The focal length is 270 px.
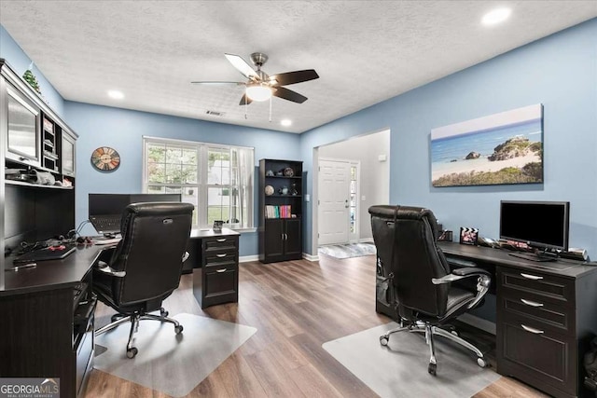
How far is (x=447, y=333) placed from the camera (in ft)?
7.38

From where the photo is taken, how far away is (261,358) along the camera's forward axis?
2.13 m

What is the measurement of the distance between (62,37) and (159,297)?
2.41 meters

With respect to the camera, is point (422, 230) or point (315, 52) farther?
point (315, 52)

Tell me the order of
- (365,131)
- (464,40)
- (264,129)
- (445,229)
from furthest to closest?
(264,129) → (365,131) → (445,229) → (464,40)

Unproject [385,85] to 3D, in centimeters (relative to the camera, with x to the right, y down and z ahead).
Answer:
(109, -142, 335)

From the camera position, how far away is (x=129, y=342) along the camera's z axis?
6.97ft

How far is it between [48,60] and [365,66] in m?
3.26

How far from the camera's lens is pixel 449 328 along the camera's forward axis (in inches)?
100

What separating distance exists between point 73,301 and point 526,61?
383 centimetres

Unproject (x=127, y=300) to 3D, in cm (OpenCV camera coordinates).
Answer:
(-132, 79, 207)

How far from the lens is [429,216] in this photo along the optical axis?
1.84 metres

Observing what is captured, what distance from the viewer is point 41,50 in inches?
100

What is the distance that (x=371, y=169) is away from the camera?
7.49 m

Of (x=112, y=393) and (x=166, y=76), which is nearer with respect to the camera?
(x=112, y=393)

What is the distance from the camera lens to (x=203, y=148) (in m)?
4.94

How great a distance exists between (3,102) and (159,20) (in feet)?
4.10

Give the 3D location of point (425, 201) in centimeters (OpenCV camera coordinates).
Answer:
(156, 3, 329)

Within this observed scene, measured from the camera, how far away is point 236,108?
4242 millimetres

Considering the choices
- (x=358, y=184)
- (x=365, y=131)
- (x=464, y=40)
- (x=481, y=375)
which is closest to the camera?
(x=481, y=375)

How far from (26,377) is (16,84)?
161cm

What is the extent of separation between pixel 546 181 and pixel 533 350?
137 cm
